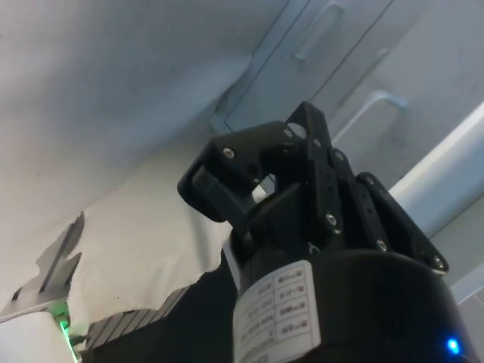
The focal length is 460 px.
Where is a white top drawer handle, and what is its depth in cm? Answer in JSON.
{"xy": [330, 14], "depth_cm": 47.7}
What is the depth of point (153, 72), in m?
0.46
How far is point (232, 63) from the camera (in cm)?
52.5
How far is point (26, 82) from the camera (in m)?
0.38
